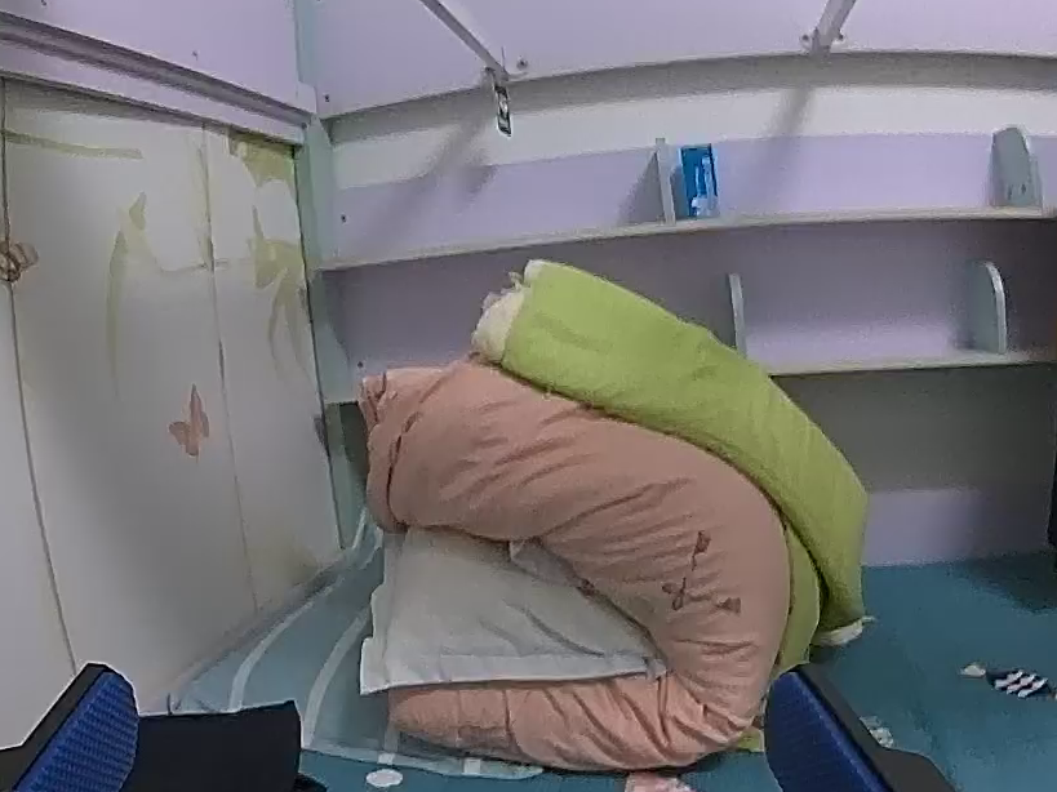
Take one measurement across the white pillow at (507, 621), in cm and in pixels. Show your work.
Real span: about 16.3 cm
Edges: (503, 545), (512, 683)
Apparent span = sqrt((512 - 503)^2 + (683 - 545)^2) = 138 px
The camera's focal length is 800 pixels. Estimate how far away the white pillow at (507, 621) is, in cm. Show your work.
Distance from the camera = focal length * real span / apparent span = 800 * 16.3 / 138 = 94.5 cm
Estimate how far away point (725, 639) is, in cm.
79.8
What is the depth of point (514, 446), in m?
0.893
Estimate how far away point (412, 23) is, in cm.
132.9
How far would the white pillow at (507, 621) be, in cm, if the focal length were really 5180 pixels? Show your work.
Distance from the camera = focal length * real span / apparent span = 5180 * 16.3 / 138 = 611.8 cm
